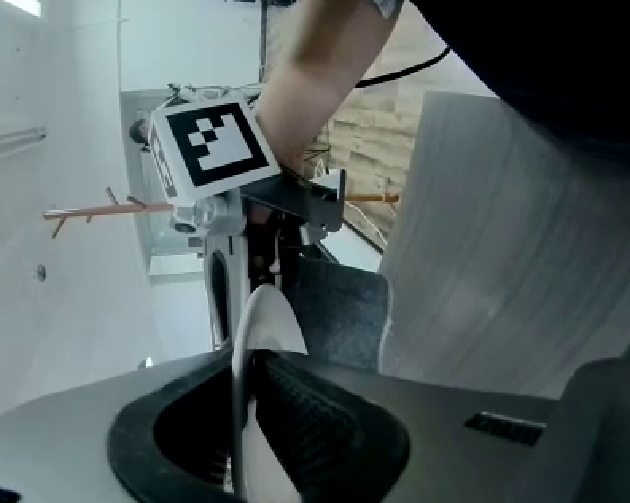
[request] For this image, determine the depth of the spot at pixel (72, 116).
A: 4.36 m
B: 2.89 m
C: 1.92 m
[reply] C
[request] Which of the spot at pixel (37, 347) and the spot at pixel (234, 266) is at the front, depth-wise?
A: the spot at pixel (37, 347)
B: the spot at pixel (234, 266)
[reply] B
[request] What depth would a depth sensor at the camera report for the spot at pixel (244, 81)?
A: 1.79 m
B: 5.40 m
C: 9.38 m
D: 3.11 m
[reply] D
[request] need distance the spot at pixel (183, 350) to the spot at pixel (244, 81)
A: 1.56 m
B: 6.02 m
C: 11.81 m
D: 3.06 m
[reply] B
[request] Is the spot at pixel (406, 304) more in the foreground than the spot at pixel (183, 350)?
A: Yes
B: No
[reply] A
